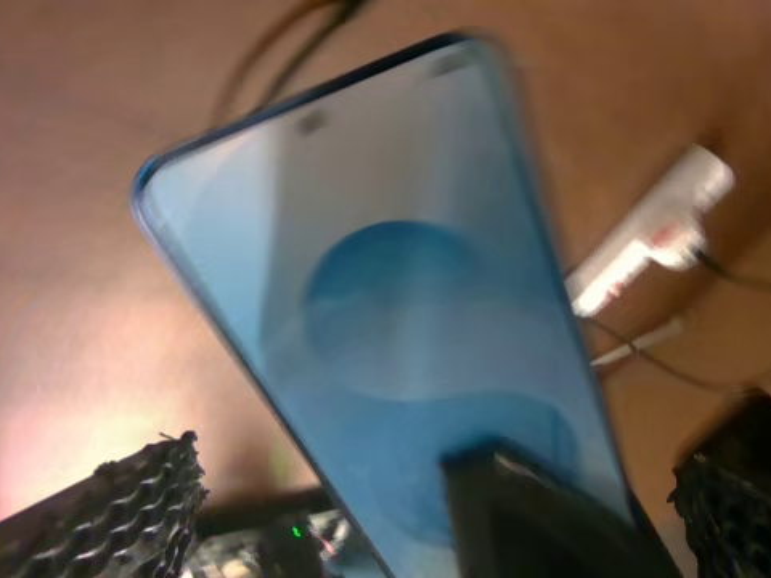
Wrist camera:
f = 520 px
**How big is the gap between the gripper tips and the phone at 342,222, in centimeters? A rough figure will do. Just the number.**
5

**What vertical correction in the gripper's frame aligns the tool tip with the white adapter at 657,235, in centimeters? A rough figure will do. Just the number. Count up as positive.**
-10

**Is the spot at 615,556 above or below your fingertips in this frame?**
Below

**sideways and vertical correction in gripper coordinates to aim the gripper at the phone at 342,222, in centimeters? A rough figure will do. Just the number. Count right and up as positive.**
-2, 4

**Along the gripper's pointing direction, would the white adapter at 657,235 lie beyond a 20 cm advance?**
Yep

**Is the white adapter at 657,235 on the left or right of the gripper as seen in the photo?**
right

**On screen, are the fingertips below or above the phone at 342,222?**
Below

